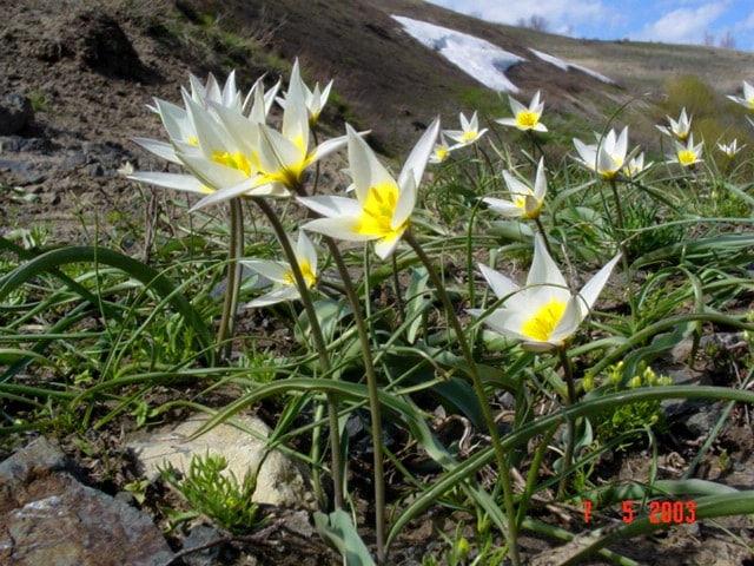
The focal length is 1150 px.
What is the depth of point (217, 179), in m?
0.449
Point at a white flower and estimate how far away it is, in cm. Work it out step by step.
Position in the image: (541, 302)
Opposite edges: (473, 315), (606, 282)
Apparent span = sqrt((606 - 473)**2 + (315 - 282)**2) = 137 px
Physical span ~ 5.7 cm
Distance = focal length * physical span / apparent span = 1150 * 5.7 / 137 = 47.8 cm
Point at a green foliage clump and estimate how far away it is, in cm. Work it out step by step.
Position in the image: (217, 493)
Opposite edges: (169, 466), (263, 521)
Apparent span = sqrt((263 - 169)**2 + (521 - 466)**2) = 109 px
Physical span ~ 5.0 cm
Distance = focal length * physical span / apparent span = 1150 * 5.0 / 109 = 52.8 cm
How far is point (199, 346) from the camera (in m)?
0.683
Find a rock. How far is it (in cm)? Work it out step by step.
Position in the image: (237, 455)
Opposite edges: (131, 441), (310, 481)
Apparent span = sqrt((310 - 131)**2 + (481 - 441)**2) = 183 px
Physical span ~ 9.2 cm
Distance = focal length * physical span / apparent span = 1150 * 9.2 / 183 = 57.8 cm
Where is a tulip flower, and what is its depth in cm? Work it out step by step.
Position in the image: (279, 151)
Opposite edges: (194, 209), (308, 111)
Apparent span = sqrt((308 - 194)**2 + (209 - 111)**2) = 150 px
Physical span ~ 5.7 cm
Distance = focal length * physical span / apparent span = 1150 * 5.7 / 150 = 43.7 cm
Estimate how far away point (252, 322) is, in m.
0.762
